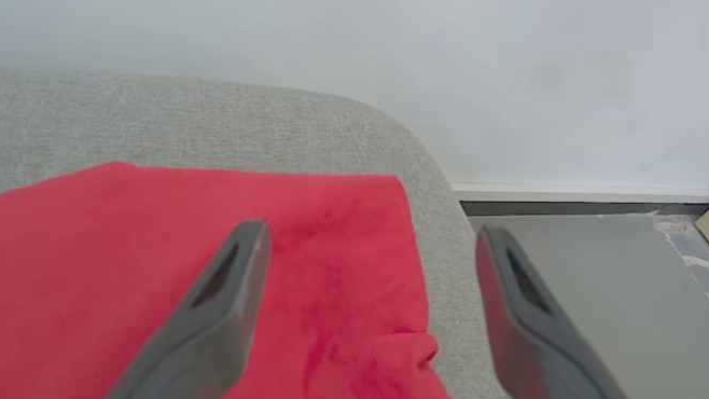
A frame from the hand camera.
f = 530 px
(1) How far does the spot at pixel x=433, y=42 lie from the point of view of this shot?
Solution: Looks like 48.8 centimeters.
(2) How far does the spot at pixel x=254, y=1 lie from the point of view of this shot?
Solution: Looks like 43.0 centimeters.
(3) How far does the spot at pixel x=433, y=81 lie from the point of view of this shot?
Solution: Looks like 51.9 centimeters.
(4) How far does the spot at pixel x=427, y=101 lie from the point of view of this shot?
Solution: Looks like 53.6 centimeters.
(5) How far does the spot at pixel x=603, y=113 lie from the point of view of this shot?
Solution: Looks like 59.5 centimeters.
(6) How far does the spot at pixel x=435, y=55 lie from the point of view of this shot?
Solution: Looks like 49.9 centimeters.
